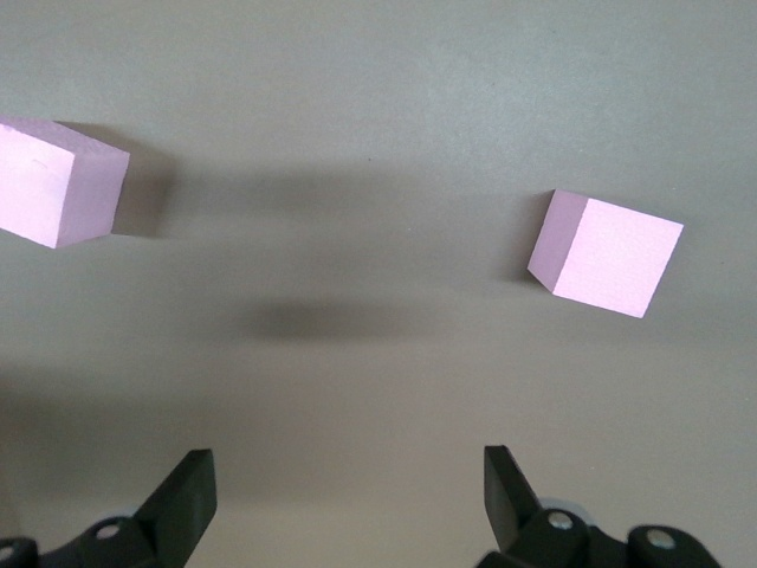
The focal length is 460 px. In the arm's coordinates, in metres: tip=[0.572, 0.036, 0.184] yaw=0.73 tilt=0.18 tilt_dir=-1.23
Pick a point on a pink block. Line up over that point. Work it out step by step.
Pink block: pixel (600, 255)
Spot straight below the gripper: (380, 297)
Error right in the image ≈ 0.131 m
Error up in the image ≈ 0.045 m
Image right, in the arm's axes = (cos(yaw), sin(yaw)) = (cos(0.73), sin(0.73)) = (0.745, 0.667)
Image up, in the arm's axes = (-sin(yaw), cos(yaw)) = (-0.667, 0.745)
Move = error right * image right + error up * image up = 0.131 * (0.745, 0.667) + 0.045 * (-0.667, 0.745) = (0.068, 0.121) m
Target = tip + move = (0.572, 0.036) + (0.068, 0.121) = (0.640, 0.157) m
Length of the move = sqrt(0.068^2 + 0.121^2) = 0.139 m
Lined up already (within 0.02 m)? 0.139 >= 0.02, so no
